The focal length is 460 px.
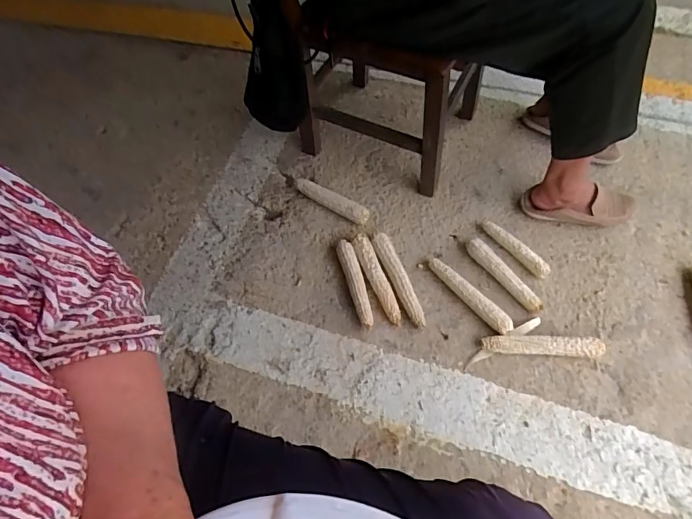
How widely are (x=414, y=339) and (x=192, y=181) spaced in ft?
1.961

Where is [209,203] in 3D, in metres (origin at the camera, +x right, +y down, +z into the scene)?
(-0.296, -0.122, 0.995)

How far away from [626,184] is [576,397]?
1.611 ft

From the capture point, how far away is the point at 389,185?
39.44 inches

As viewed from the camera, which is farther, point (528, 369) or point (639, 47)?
point (528, 369)

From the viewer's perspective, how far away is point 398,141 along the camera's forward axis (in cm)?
88.2

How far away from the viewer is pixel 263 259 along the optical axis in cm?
90.9

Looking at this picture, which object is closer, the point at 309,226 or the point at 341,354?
the point at 341,354

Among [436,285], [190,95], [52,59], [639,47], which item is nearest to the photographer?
[639,47]

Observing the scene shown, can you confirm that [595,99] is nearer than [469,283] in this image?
Yes

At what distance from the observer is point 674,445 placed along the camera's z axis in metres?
0.739

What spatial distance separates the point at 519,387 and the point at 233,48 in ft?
3.472

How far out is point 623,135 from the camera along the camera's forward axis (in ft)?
2.477

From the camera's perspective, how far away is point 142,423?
0.888ft

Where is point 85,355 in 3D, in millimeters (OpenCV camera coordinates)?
(-154, 57, 271)

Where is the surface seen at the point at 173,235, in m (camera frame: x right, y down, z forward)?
(-0.361, -0.049, 0.962)

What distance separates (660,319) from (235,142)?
94.8cm

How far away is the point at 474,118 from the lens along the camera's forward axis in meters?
1.081

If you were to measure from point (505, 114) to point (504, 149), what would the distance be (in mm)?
134

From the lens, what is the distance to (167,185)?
103.3 centimetres

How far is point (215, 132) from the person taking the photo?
1.098 m

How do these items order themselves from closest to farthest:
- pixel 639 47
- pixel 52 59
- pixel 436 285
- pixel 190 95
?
pixel 639 47 < pixel 436 285 < pixel 190 95 < pixel 52 59

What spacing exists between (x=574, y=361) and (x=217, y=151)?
854 mm
